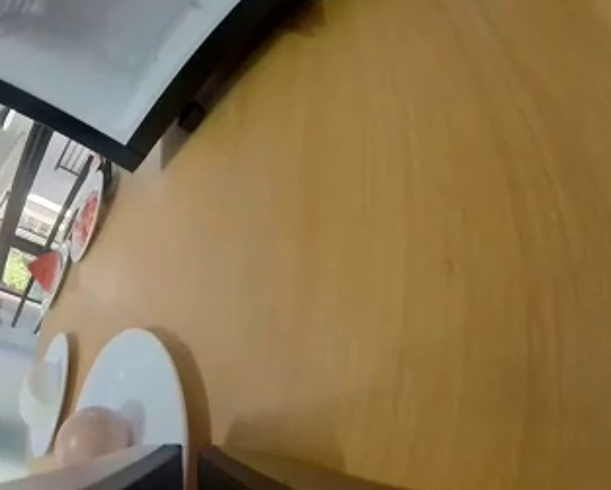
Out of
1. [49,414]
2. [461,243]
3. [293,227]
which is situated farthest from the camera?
[49,414]

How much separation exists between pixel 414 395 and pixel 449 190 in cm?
6.6

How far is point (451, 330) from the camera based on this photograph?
84 mm

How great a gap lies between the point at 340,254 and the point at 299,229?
0.025 m

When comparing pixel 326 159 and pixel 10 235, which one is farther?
pixel 10 235

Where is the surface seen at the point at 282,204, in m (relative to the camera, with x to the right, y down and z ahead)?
(-0.011, -0.020, 0.146)

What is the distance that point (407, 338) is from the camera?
0.089 meters

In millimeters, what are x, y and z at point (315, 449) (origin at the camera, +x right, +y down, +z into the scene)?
(7, 64, 84)

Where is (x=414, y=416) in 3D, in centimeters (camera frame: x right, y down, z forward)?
(3.3, 4.5, 7.7)

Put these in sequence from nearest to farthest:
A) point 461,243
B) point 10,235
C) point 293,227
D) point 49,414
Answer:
point 461,243 → point 293,227 → point 49,414 → point 10,235

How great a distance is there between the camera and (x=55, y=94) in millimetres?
170

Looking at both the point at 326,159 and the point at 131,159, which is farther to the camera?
the point at 131,159

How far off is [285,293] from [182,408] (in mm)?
67

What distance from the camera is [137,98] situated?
220 mm

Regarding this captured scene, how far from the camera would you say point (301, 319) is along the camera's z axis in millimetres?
112

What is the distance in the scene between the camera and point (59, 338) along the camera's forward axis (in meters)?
0.247

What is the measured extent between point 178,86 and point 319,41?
0.353 feet

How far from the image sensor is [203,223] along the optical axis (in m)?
0.180

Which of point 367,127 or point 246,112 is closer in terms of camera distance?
point 367,127

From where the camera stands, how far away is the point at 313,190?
0.454ft

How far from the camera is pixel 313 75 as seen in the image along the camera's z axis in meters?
0.179

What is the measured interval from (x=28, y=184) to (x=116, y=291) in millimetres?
1055

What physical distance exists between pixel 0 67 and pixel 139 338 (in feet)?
0.768
